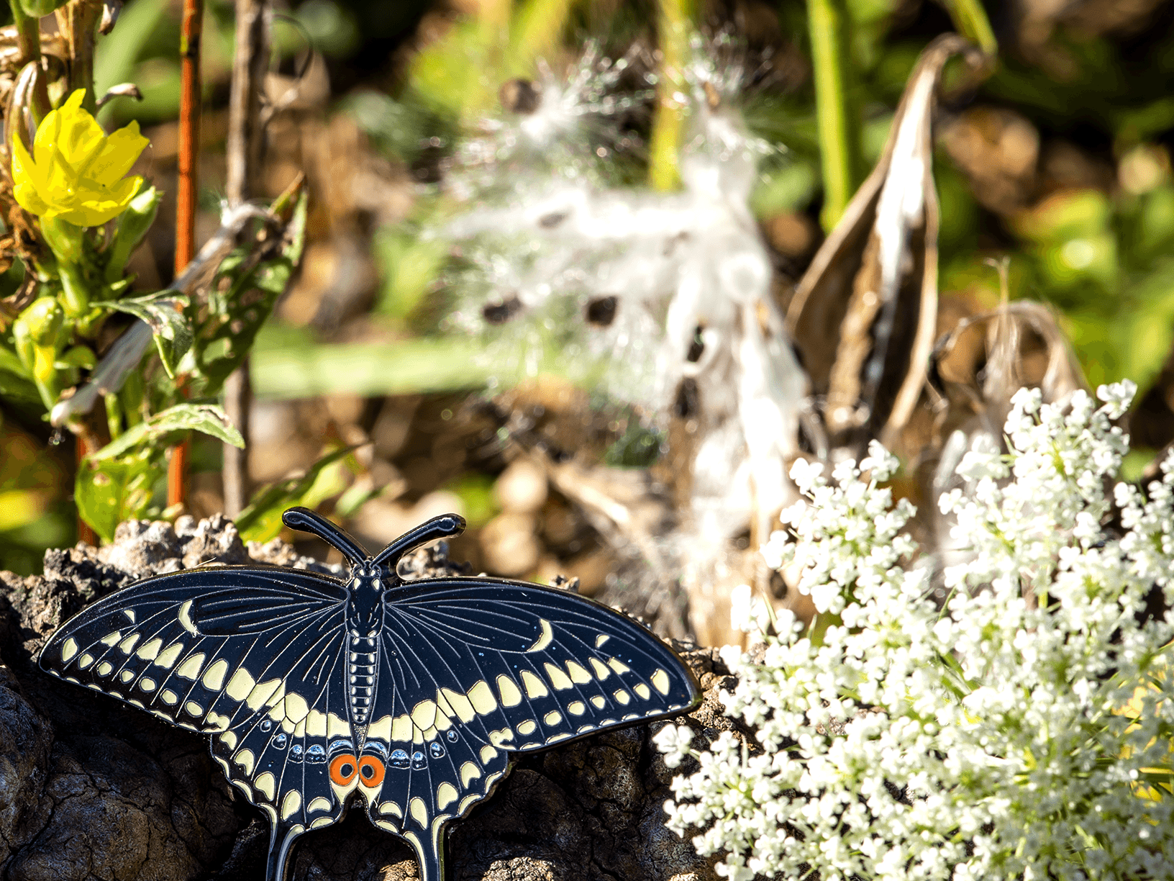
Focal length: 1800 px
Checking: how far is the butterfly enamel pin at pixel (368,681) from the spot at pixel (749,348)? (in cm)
7.2 cm
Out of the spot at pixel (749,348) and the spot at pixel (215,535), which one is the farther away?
the spot at pixel (749,348)
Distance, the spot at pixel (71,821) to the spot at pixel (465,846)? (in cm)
3.2 cm
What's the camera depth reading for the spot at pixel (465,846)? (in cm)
15.0 cm
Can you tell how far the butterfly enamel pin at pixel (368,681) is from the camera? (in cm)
14.8 cm
